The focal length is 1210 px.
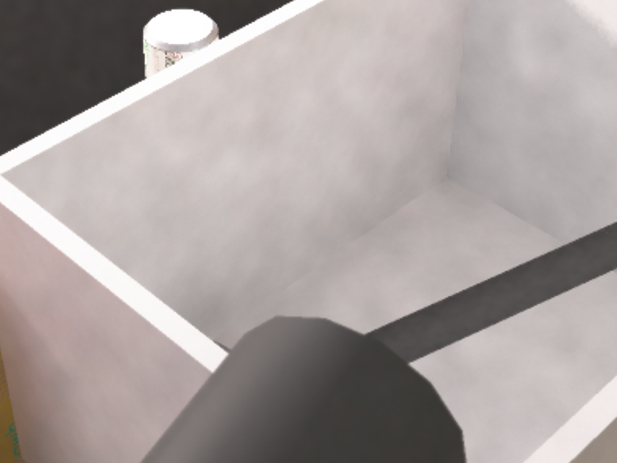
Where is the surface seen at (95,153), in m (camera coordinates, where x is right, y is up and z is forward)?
(-0.111, 0.040, 0.621)

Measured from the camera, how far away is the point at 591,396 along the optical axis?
2.533ft

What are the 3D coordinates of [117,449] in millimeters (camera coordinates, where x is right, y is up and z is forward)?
(-95, -109, 602)

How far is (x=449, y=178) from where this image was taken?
0.93 meters

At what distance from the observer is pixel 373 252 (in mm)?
863

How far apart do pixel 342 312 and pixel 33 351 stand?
0.26m

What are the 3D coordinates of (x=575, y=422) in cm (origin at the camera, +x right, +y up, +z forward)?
(10.1, -7.2, 47.5)

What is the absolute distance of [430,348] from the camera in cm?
68.2

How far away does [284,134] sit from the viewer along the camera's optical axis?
0.74 metres

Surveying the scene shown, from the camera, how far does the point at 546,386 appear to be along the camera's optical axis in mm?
776

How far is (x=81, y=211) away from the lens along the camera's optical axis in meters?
0.64

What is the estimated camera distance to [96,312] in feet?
1.78

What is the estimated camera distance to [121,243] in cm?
67.4
